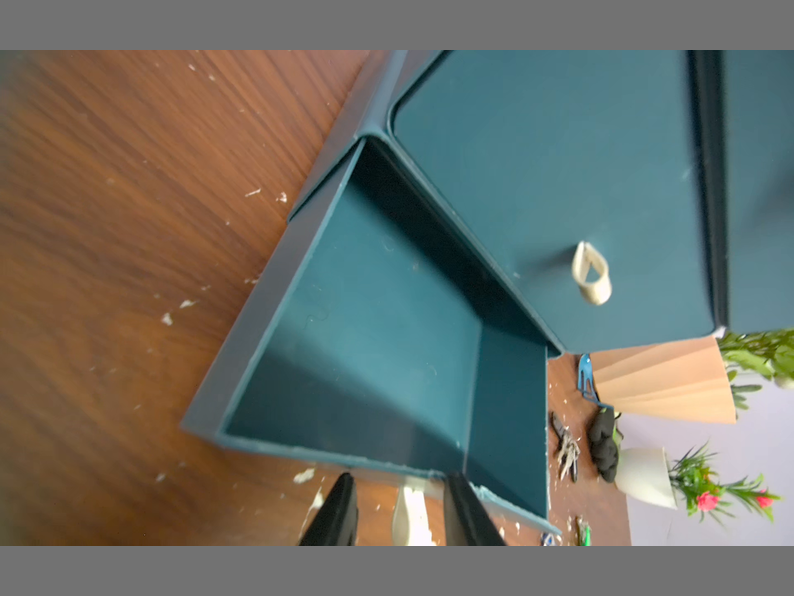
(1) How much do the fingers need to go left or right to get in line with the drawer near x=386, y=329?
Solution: left by 0.7 cm
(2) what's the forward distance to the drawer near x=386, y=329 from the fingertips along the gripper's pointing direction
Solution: roughly 9.1 cm
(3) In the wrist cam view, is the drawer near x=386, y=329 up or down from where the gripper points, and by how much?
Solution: up by 0.3 cm
